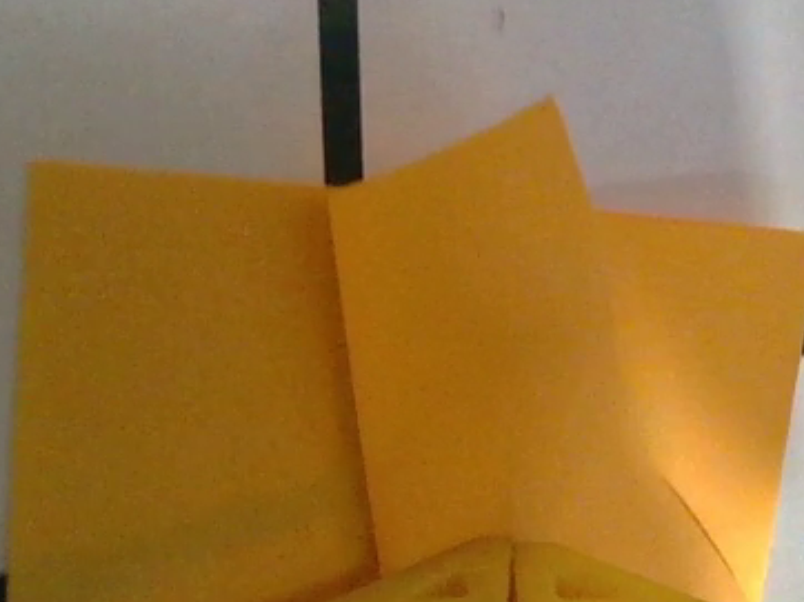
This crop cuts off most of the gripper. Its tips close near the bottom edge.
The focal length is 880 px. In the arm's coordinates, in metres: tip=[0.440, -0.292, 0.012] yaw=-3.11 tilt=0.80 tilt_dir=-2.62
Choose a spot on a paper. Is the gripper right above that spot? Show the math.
Paper: at (189, 474)
Going straight down, the gripper lands at: (491, 574)
Gap right in the picture ≈ -0.033 m
Gap up in the picture ≈ 0.020 m
Picture right, in the arm's axes = (cos(yaw), sin(yaw)) = (cos(-3.11), sin(-3.11)) = (-1.000, -0.032)
Picture up, in the arm's axes = (-sin(yaw), cos(yaw)) = (0.032, -1.000)
Move = gap right × picture right + gap up × picture up = -0.033 × (-1.000, -0.032) + 0.020 × (0.032, -1.000) = (0.034, -0.019) m
New position = tip + move = (0.440, -0.292) + (0.034, -0.019) = (0.474, -0.311) m
Length of the move = √(0.034² + (-0.019)²) = 0.039 m
Lined up (within 0.02 m)? 0.039 ≥ 0.02, so no
